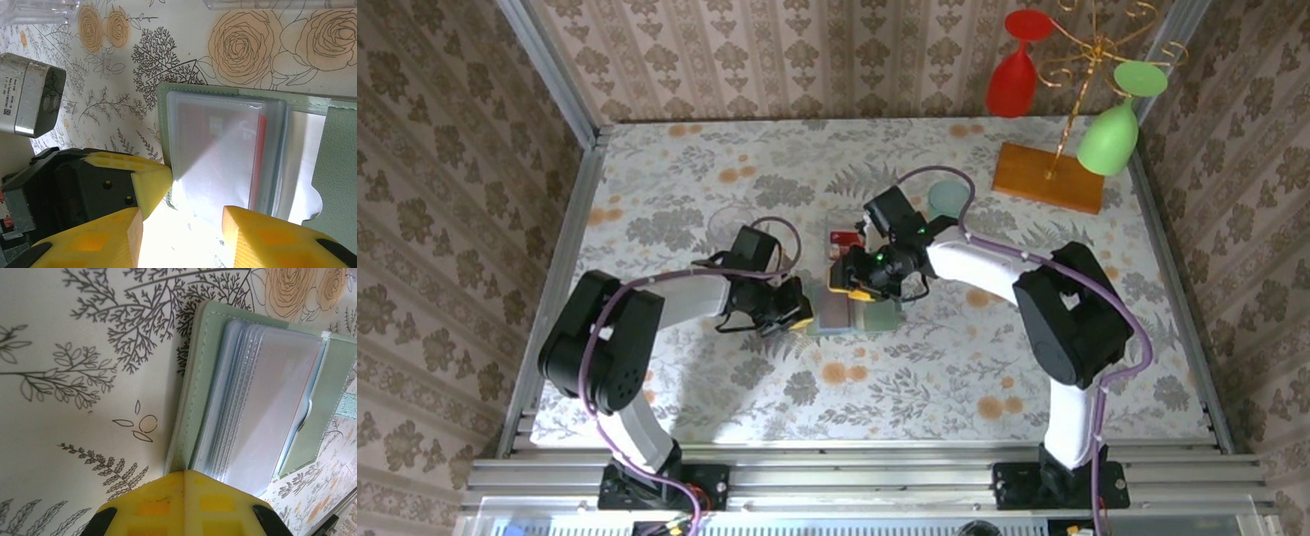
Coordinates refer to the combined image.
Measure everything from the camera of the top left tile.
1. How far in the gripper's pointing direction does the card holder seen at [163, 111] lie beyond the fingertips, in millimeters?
about 82 millimeters
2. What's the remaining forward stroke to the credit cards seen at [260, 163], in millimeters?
about 27 millimeters
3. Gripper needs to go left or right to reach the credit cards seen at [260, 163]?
right
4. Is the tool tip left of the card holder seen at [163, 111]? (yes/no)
no
